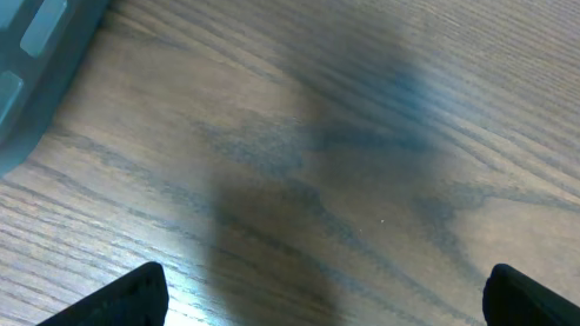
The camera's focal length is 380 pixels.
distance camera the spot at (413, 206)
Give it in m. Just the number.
0.195
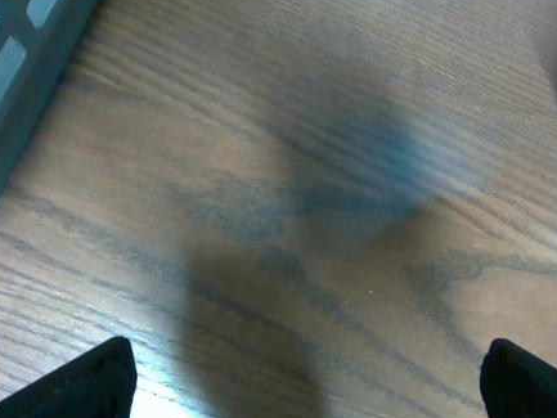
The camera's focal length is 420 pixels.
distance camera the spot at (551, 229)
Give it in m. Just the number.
0.209
